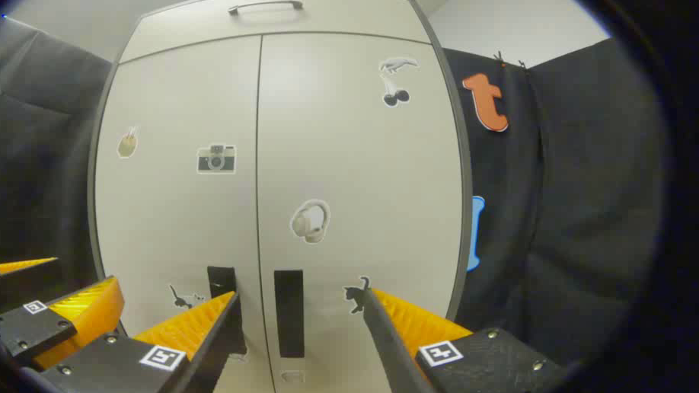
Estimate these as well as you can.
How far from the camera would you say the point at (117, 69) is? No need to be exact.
About 20 centimetres

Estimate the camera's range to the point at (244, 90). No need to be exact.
About 25 centimetres

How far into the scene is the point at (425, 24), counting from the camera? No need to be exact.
About 30 centimetres

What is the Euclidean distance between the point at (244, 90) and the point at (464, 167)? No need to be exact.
About 29 centimetres

